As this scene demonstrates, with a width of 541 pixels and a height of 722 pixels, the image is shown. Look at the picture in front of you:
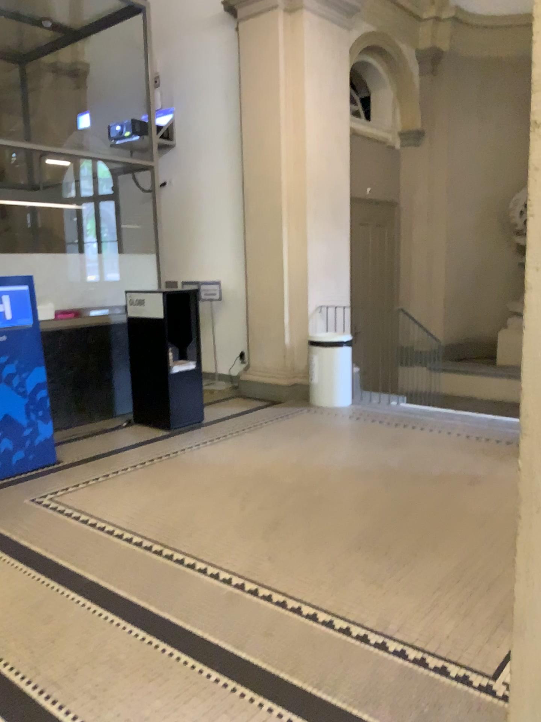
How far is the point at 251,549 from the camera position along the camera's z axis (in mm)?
3092

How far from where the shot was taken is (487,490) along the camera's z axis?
12.5ft

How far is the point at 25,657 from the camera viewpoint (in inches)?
89.4

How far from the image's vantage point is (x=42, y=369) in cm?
477

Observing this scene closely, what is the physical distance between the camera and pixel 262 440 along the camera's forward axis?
196 inches

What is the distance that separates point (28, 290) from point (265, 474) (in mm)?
2197

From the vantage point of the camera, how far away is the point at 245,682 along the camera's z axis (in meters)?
2.09

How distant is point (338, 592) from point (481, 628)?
2.00 ft

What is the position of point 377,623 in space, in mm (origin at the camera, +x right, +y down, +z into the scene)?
(424, 1058, 2418)

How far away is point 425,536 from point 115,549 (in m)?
1.62

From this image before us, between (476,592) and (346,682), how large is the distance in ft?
2.75

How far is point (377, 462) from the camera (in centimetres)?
438

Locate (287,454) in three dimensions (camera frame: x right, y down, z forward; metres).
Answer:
(0.12, 0.72, 4.60)

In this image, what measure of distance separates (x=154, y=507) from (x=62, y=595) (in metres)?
0.99

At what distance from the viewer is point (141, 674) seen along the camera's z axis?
85.0 inches

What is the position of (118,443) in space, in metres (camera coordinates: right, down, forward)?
(-1.27, 0.69, 4.99)

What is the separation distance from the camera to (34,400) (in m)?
4.38

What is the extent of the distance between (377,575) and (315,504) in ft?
2.91
